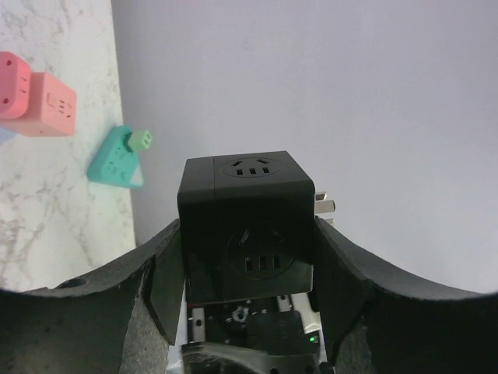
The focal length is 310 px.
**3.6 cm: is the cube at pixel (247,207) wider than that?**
yes

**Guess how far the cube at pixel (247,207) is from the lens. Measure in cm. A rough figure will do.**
13 cm

